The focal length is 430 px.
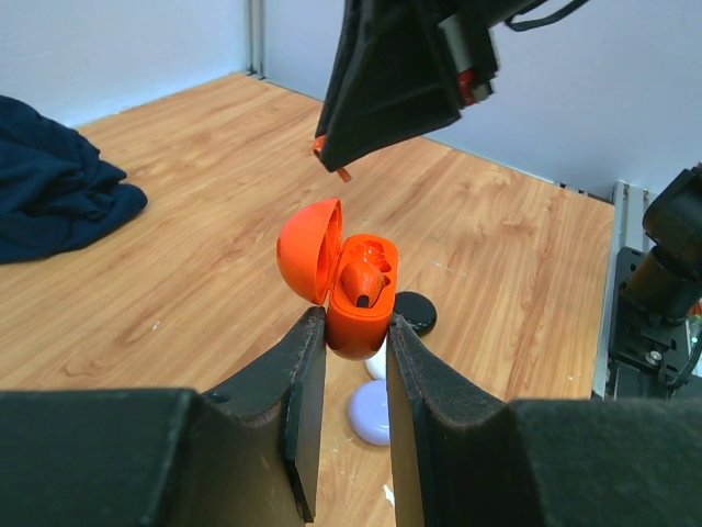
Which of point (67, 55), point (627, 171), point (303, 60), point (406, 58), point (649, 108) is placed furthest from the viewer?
point (303, 60)

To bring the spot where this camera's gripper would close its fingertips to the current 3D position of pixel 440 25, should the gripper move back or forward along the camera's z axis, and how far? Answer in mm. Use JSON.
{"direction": "forward", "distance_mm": 39}

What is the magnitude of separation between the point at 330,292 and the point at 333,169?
0.135 m

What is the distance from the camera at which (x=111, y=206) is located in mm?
446

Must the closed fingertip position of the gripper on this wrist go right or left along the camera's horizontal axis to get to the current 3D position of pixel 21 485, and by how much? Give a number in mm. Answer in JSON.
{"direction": "left", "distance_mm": 23}

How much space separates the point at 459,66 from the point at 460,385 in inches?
6.79

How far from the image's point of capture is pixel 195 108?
2.247ft

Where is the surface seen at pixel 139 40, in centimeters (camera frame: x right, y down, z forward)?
(-33.6, -35.0, 65.3)

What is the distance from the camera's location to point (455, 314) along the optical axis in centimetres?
42.2

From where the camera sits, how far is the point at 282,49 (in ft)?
2.822

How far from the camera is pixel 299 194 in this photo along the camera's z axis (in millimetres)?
540

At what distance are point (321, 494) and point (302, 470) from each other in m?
0.222

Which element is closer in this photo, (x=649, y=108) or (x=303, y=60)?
(x=649, y=108)

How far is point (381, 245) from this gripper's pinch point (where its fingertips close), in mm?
28

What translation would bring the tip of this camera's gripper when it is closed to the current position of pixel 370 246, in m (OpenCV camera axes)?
(0.005, -0.026, 0.001)

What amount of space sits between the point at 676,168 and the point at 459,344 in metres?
0.519

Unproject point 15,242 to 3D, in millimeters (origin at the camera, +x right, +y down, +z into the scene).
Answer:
(-310, -23, 383)

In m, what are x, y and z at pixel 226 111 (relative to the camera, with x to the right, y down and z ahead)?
(-0.213, -0.253, 0.693)

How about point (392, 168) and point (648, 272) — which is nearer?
point (648, 272)

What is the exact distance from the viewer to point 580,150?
69.9 centimetres

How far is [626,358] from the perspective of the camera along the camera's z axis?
0.401 metres

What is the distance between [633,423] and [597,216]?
0.657 metres

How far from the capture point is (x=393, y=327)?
0.125 metres

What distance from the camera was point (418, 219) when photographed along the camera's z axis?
0.537 meters

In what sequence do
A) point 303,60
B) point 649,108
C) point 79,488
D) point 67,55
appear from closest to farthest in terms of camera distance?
point 79,488 → point 67,55 → point 649,108 → point 303,60

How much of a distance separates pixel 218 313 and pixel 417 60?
273mm

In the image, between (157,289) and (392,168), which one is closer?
(157,289)
